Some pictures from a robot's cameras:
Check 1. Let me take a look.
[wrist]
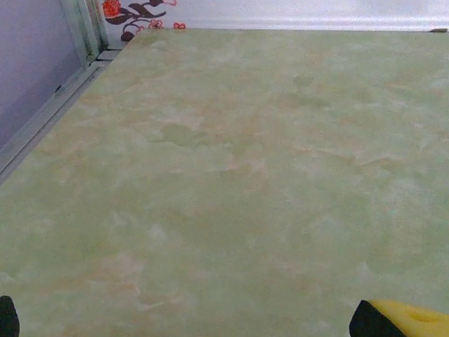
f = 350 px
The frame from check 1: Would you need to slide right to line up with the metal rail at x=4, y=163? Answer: No
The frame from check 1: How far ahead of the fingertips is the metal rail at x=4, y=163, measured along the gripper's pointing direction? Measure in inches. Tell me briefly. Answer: About 8.2 inches.
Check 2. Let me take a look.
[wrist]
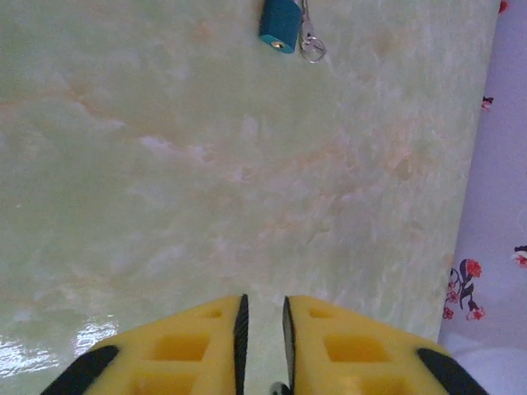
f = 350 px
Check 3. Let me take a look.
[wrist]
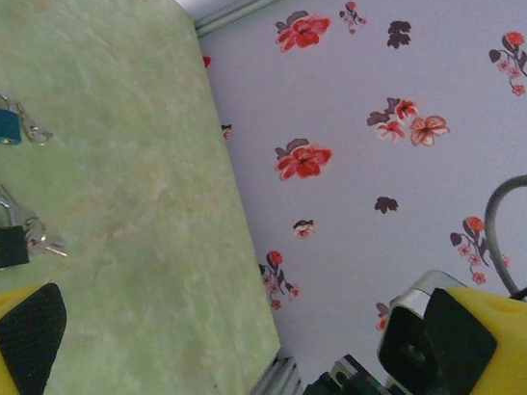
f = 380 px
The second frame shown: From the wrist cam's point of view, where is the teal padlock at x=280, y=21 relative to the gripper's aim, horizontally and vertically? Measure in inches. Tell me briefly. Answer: 0.2 inches right and 2.2 inches up in the gripper frame.
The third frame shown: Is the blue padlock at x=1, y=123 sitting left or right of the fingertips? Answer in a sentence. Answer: I'm going with left.
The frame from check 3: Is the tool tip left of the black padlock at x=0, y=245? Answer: No
